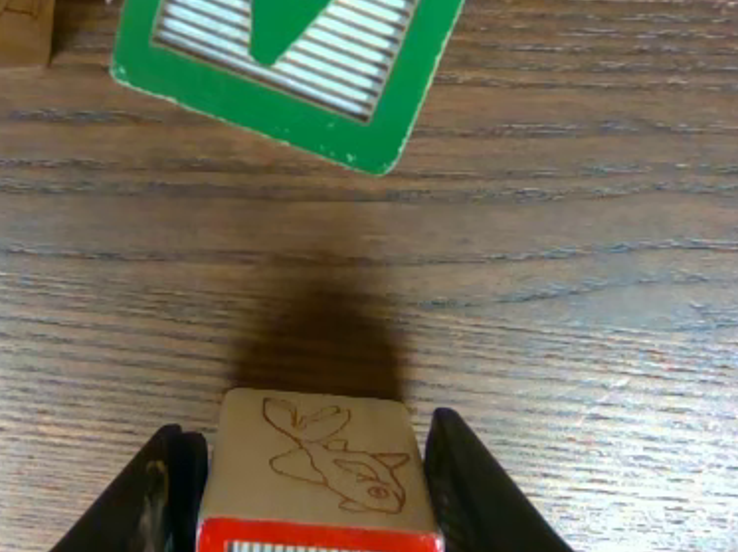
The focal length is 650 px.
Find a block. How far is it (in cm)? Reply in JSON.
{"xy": [315, 517], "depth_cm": 7.5}
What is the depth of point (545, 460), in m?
0.107
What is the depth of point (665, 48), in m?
0.089
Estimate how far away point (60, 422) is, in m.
0.108
